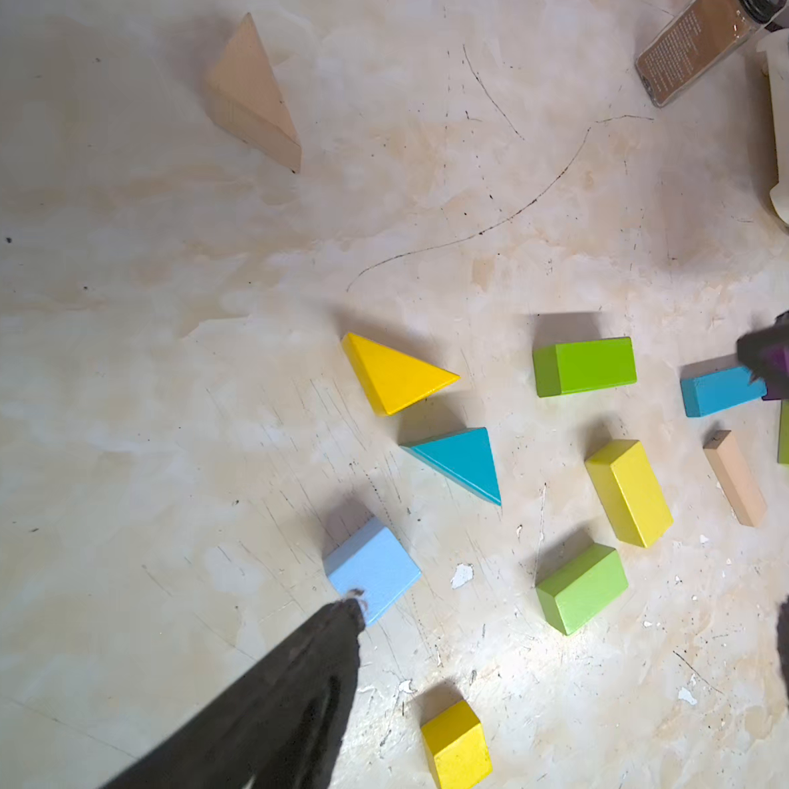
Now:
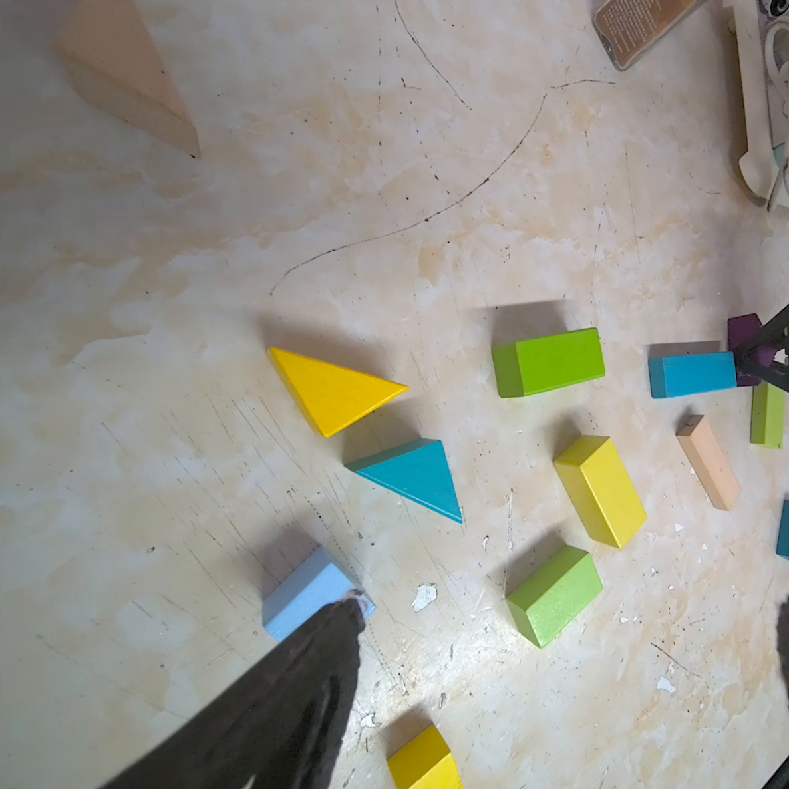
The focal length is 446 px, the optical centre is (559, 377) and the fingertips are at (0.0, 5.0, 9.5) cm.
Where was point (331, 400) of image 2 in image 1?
[393, 382]
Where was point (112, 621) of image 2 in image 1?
[201, 562]
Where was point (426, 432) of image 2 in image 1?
[471, 422]
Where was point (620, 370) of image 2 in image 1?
[650, 381]
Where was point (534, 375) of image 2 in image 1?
[571, 376]
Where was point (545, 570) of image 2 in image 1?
[574, 564]
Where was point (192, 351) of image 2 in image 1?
[281, 334]
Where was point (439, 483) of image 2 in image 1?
[482, 468]
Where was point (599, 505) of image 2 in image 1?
[627, 504]
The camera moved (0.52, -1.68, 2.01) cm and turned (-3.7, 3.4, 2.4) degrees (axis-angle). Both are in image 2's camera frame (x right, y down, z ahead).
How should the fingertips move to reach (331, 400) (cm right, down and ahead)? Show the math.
In image 1: (393, 382)
Lens distortion: small
Corrected for the turn = (393, 382) rotated by (3.7, -3.4, -2.4) degrees = (362, 361)
Shift in y = 361 - 400 = -39 px
Pixels from centre = 361 - 377 = -16 px
Depth = (focal length × move down - pixels from centre × move ahead) / shift = (446 × (-1.68) - (-16) × 2.01) / (-39) = (-749.28 - (-32.16)) / (-39) = -717.12 / (-39) = 18.4 cm
Right of the camera = (x - centre x) × depth / focal length = (331 - 559) × 18.4 / 446 = -9.4 cm
Down from the camera = (y - centre y) × depth / focal length = (400 - 377) × 18.4 / 446 = 0.9 cm
From the fingertips = (right, down, depth) - fingertips = (-9.4, 0.9, 18.4) - (0.0, 5.0, 9.5) = (-9.4, -4.1, 8.9) cm
Would closing now pinch that exact spot? no
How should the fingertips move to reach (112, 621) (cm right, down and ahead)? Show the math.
In image 1: (201, 562)
Lens distortion: small
Corrected for the turn = (201, 562) rotated by (3.7, -3.4, -2.4) degrees = (173, 553)
Shift in y = 553 - 621 = -68 px
Pixels from centre = 553 - 377 = 176 px
Depth = (focal length × move down - pixels from centre × move ahead) / shift = (446 × (-1.68) - 176 × 2.01) / (-68) = (-749.28 - 353.76) / (-68) = -1103.04 / (-68) = 16.2 cm
Right of the camera ≈ -16.3 cm
Down from the camera ≈ 8.4 cm
From the fingertips = (right, down, depth) - fingertips = (-16.3, 8.4, 16.2) - (0.0, 5.0, 9.5) = (-16.3, 3.4, 6.7) cm
Would closing now pinch that exact spot? no
